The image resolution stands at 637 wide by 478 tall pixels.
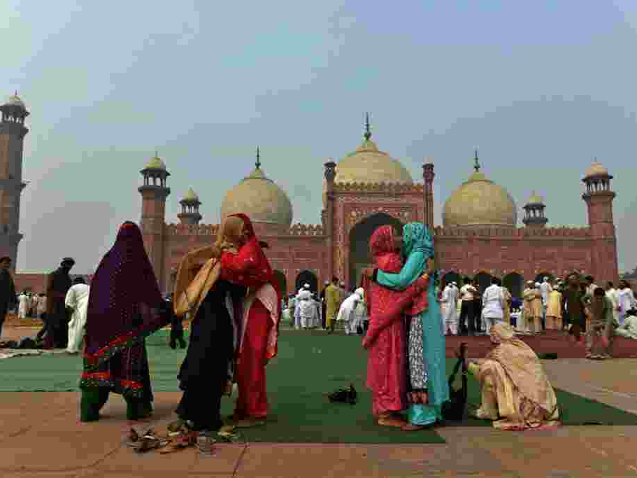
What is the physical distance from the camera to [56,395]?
4.04 m

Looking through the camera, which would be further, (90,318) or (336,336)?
(336,336)

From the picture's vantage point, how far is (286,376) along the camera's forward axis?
5190mm

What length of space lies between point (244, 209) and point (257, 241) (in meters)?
28.0

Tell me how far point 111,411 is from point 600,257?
28.5m

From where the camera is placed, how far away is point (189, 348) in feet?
10.2

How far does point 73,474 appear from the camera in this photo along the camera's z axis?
2.11m

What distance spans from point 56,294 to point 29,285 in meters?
23.4

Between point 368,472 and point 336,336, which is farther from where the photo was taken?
point 336,336

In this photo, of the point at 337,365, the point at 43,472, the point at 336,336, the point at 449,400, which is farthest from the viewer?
the point at 336,336

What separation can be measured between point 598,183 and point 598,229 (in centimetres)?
295

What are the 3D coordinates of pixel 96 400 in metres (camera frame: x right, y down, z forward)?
(-1.41, 1.02, 3.16)

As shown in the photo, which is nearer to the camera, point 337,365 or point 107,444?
point 107,444

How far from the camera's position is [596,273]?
26540 mm

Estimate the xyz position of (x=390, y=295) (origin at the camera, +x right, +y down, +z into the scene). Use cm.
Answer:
(47, 37, 325)

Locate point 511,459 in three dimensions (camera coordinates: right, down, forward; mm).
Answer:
(924, 1054, 2374)

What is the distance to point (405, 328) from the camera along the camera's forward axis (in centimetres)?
324

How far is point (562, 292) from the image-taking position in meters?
12.8

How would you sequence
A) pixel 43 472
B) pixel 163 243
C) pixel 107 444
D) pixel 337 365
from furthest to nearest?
pixel 163 243 → pixel 337 365 → pixel 107 444 → pixel 43 472

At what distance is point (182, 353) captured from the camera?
25.5 feet

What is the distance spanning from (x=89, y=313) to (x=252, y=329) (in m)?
1.09

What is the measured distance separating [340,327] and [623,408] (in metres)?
12.8

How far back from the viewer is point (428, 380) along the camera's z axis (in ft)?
10.2
